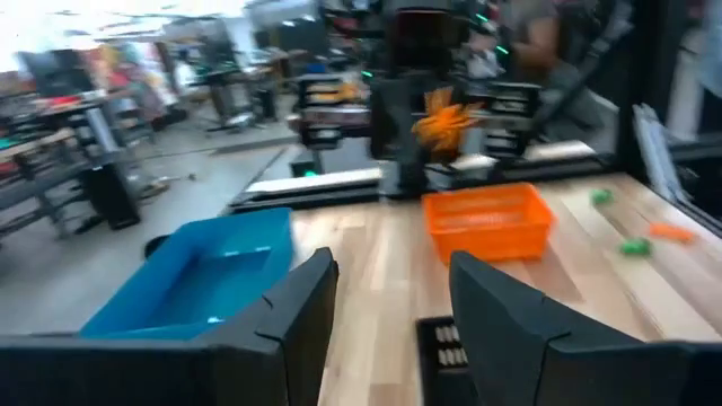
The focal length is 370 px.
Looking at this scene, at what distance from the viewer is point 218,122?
217.50 inches

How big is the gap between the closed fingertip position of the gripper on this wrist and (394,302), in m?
0.34

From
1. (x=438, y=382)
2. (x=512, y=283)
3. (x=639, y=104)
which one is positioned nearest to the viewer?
(x=512, y=283)

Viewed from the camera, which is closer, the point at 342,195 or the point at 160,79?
the point at 342,195

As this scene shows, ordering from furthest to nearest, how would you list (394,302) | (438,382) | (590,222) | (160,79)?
(160,79)
(590,222)
(394,302)
(438,382)

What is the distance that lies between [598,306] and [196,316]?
468 millimetres

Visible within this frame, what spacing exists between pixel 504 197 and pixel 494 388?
0.49 m

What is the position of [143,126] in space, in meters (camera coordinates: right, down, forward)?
(-3.066, -1.106, 5.064)

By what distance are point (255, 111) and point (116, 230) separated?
9.600 ft

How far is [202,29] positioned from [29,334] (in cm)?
441.9

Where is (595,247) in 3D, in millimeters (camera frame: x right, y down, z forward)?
(291, 52, 456)

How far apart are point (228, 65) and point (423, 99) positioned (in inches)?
224.93

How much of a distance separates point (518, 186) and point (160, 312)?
0.52 metres

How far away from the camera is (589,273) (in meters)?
0.42

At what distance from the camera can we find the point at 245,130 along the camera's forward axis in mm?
5588

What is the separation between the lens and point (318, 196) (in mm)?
731

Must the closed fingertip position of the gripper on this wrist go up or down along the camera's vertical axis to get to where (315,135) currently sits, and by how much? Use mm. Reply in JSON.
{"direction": "up", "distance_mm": 79}

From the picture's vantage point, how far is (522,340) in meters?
0.07

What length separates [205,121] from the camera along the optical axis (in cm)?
554.9

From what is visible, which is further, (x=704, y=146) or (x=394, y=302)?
(x=704, y=146)

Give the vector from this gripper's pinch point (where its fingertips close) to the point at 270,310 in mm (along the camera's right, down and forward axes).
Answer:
(-28, 1, -41)

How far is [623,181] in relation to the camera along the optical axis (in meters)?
0.60

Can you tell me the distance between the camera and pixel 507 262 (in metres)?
0.46

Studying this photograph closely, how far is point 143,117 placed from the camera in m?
5.01

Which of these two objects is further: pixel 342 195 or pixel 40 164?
pixel 40 164

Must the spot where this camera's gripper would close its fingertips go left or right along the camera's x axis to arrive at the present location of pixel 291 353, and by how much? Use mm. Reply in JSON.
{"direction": "left", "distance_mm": 22}

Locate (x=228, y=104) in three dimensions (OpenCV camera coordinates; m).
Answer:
(-2.017, -1.520, 5.444)
